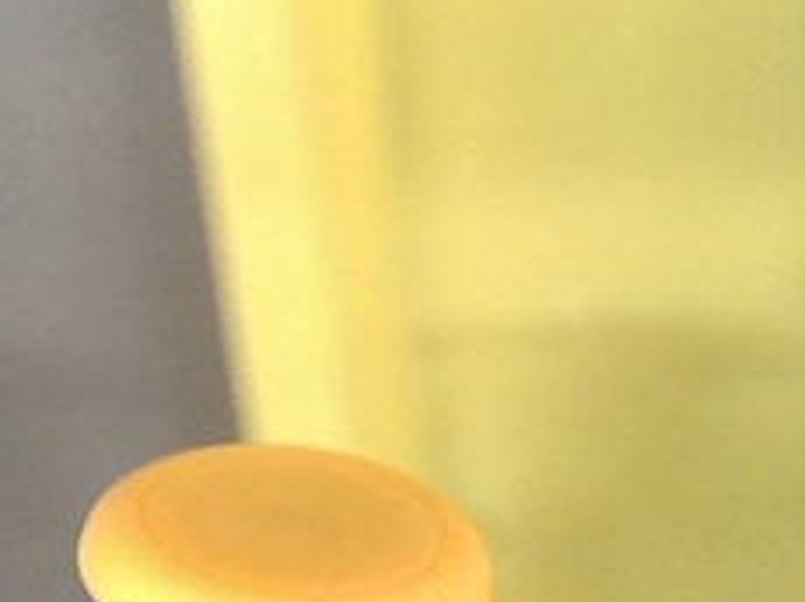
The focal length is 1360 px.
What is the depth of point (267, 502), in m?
0.131
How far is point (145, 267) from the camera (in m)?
0.231
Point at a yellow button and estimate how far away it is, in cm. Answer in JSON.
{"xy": [292, 572], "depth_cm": 11.9}
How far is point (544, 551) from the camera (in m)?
0.241
